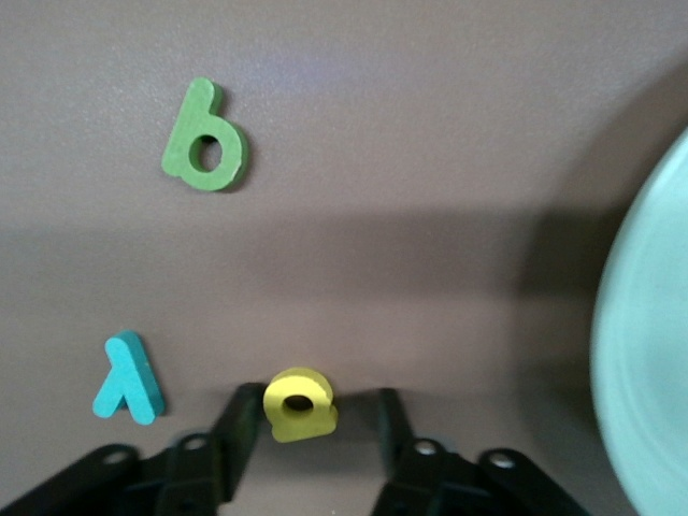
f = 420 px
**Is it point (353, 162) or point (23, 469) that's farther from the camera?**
point (23, 469)

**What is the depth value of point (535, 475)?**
around 4.0 in

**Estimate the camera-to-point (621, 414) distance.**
around 5.2 in

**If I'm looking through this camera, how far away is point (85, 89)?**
around 5.4 in

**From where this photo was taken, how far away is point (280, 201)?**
around 5.6 in

